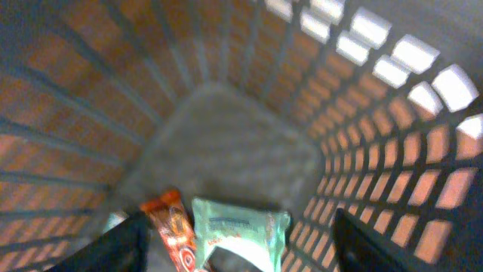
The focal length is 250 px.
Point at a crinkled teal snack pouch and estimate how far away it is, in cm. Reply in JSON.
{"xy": [242, 230], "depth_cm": 32.2}
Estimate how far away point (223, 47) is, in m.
0.31
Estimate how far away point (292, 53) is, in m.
0.24
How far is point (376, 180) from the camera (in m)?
0.23
